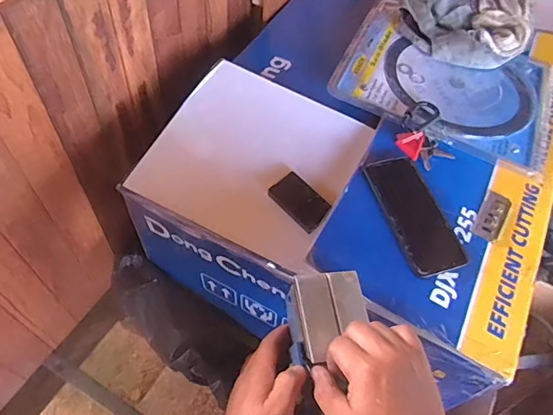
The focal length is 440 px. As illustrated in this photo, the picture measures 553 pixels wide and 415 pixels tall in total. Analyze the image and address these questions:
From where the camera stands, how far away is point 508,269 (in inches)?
22.08

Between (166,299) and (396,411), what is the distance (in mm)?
497

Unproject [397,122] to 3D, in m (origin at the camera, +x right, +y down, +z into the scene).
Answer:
(0.177, -0.125, 0.650)

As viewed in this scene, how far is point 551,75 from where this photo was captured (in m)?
0.771

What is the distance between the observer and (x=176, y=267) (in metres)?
0.746

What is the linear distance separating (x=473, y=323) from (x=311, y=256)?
0.659 ft

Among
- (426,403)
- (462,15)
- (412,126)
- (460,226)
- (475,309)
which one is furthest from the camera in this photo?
(462,15)

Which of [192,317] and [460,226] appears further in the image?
[192,317]

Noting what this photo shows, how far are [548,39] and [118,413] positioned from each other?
1.062m

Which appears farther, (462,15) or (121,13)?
(462,15)

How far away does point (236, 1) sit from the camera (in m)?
0.825

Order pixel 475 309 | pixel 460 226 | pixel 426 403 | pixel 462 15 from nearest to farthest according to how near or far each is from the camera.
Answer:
1. pixel 426 403
2. pixel 475 309
3. pixel 460 226
4. pixel 462 15

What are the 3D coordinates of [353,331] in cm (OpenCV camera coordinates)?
(7.1, 11.4, 41.3)

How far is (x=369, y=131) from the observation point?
645 mm

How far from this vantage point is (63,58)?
540mm

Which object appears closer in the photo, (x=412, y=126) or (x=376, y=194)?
(x=376, y=194)

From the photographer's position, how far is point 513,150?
2.168 feet

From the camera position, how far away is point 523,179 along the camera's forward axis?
2.100ft

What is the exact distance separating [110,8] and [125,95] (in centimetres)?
14.5

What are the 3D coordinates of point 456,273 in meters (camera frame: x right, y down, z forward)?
(0.218, 0.079, 0.543)

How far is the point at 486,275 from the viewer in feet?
1.803

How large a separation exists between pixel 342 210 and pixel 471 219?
18.0 cm

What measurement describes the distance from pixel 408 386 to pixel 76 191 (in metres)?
0.556
